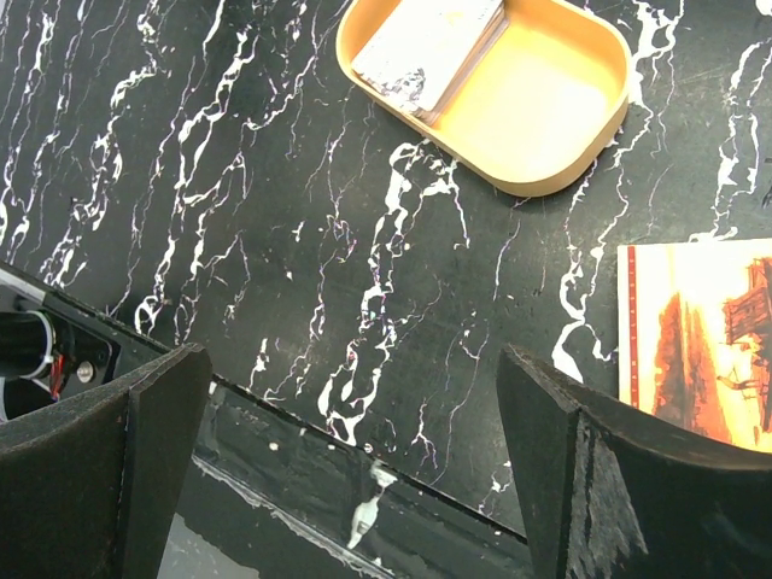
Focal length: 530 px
Input: Suppose the image were accidentally flipped left-to-right. On which side of centre would the orange tray @ (531, 120) then be, right or left?
Output: left
Input: Which image direction, left or right, takes a centred tool away from the orange tray @ (531, 120)?
Output: left
